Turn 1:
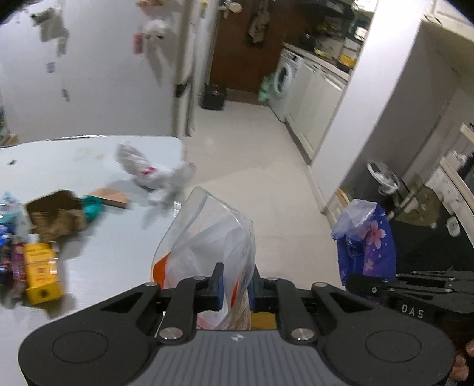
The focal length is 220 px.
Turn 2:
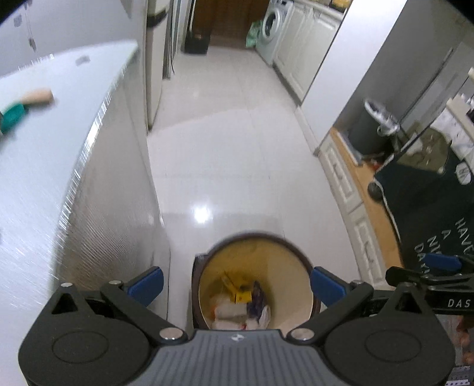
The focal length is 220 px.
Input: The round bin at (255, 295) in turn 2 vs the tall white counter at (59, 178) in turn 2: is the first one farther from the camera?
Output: Yes.
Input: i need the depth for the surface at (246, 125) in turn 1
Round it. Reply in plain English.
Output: Maybe 88 inches.
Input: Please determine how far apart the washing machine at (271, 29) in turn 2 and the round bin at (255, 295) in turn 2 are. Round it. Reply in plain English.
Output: Around 97 inches, point to point.
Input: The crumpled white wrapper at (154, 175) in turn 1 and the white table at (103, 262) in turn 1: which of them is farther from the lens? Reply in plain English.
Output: It's the crumpled white wrapper.
